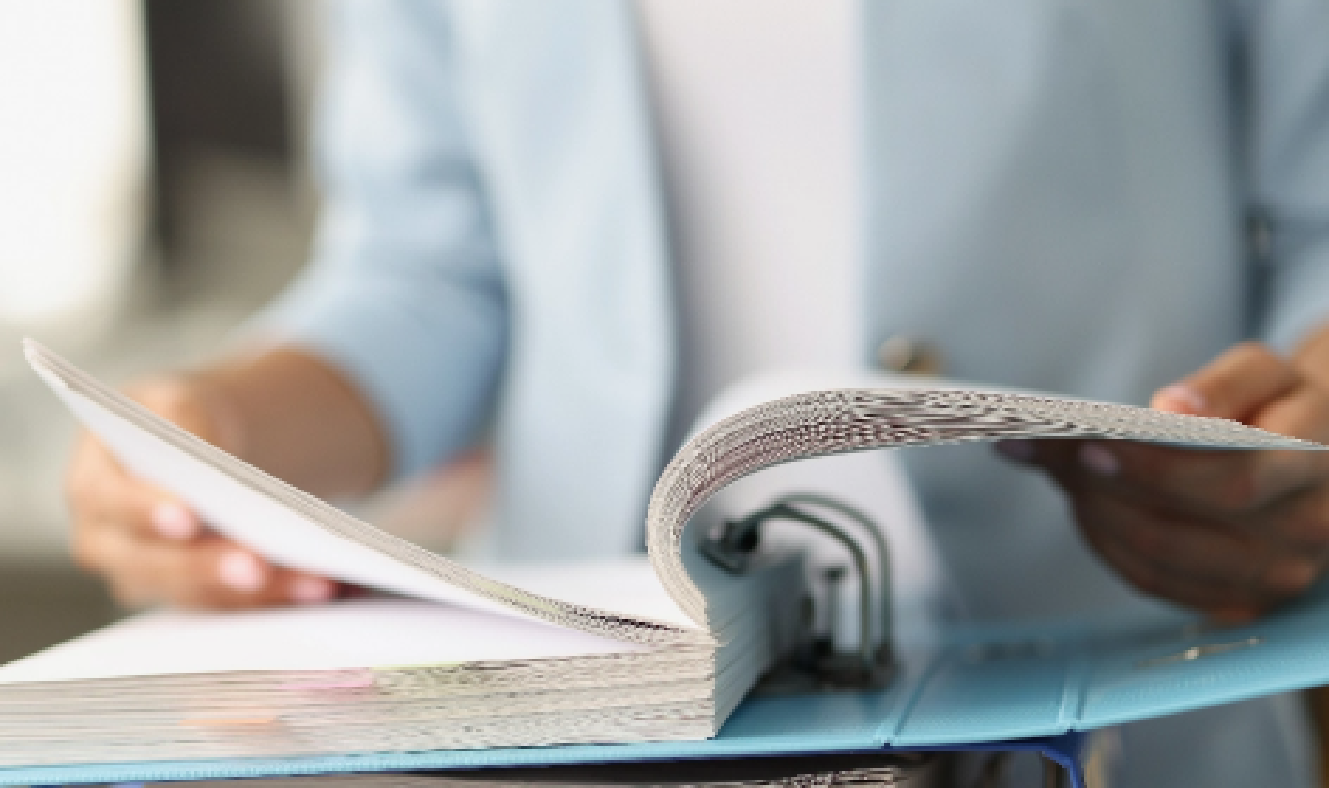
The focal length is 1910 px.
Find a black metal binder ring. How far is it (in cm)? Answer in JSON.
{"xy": [832, 665], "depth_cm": 55.6}
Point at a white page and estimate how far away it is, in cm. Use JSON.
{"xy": [322, 541], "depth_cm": 51.4}
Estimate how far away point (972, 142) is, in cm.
71.5
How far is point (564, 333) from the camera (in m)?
0.81
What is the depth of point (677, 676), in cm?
46.8
